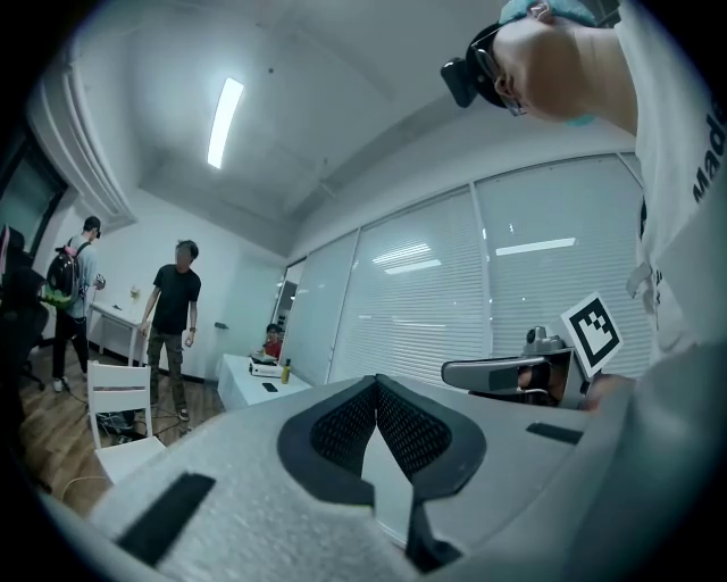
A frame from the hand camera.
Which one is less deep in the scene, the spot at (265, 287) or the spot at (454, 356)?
The spot at (454, 356)
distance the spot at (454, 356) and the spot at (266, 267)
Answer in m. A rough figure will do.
3.0 m
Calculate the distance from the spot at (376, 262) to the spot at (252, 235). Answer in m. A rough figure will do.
2.5 m
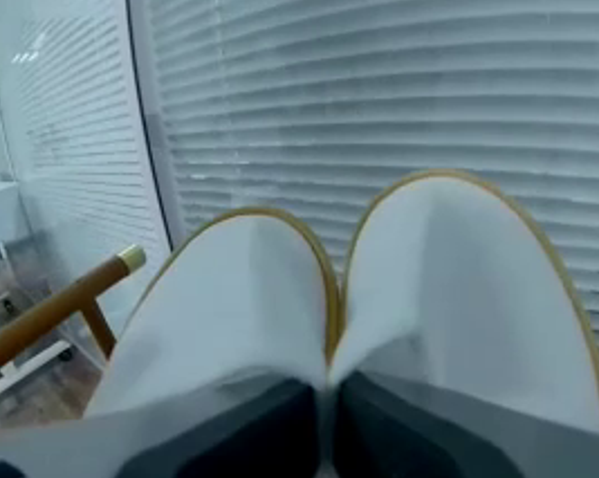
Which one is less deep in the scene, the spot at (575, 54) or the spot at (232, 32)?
The spot at (575, 54)
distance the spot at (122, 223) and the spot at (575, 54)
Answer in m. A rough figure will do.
0.8 m
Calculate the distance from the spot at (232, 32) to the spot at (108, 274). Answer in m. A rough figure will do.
0.3 m
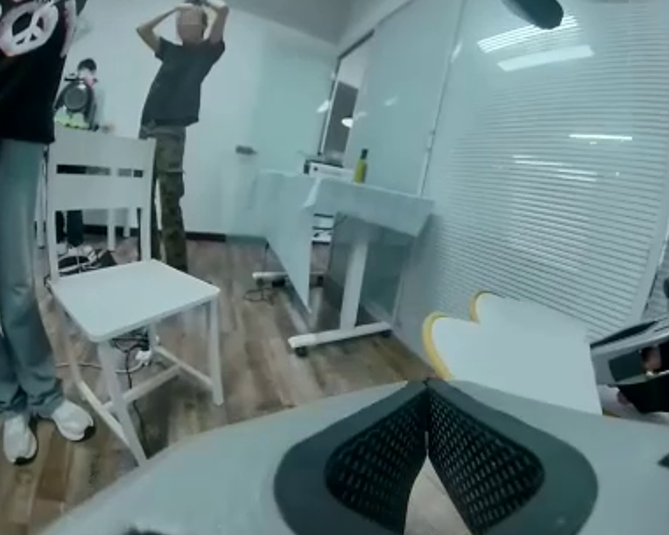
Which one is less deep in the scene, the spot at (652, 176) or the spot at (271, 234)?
The spot at (652, 176)
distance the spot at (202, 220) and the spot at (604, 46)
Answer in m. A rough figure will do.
3.2 m
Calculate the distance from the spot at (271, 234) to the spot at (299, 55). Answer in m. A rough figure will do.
2.3 m
